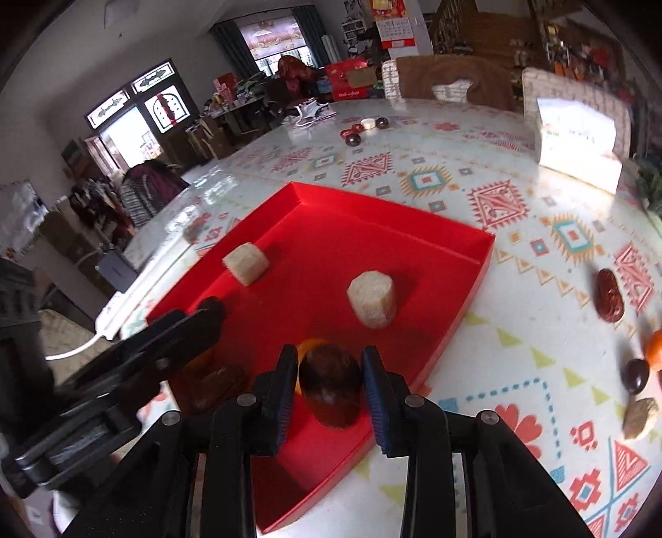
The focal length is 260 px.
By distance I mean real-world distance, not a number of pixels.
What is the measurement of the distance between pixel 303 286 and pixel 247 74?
19.343 ft

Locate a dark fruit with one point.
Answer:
[635, 375]

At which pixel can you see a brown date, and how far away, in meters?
(329, 385), 0.101 meters

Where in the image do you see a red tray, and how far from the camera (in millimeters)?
(413, 215), 192 millimeters

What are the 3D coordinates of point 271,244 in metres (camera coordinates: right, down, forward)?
(-0.061, -0.046, 0.272)

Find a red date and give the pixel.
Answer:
[608, 295]

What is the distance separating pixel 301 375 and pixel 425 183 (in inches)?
10.11

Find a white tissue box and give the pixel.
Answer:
[579,149]

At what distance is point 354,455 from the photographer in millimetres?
101

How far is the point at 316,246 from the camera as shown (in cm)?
24.7

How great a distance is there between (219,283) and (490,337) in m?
0.258

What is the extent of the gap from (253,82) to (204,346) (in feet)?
13.281

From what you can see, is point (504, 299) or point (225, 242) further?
point (225, 242)

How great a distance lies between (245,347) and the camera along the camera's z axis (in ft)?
0.644

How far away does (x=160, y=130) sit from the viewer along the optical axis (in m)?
3.308

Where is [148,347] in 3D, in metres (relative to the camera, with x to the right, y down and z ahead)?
(-0.077, 0.027, 0.088)

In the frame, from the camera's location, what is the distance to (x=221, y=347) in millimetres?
204

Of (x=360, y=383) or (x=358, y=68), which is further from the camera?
(x=358, y=68)

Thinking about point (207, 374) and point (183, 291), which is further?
point (183, 291)

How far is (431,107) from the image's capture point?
458 mm

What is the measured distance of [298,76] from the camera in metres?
2.488

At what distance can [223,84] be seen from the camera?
283.7cm
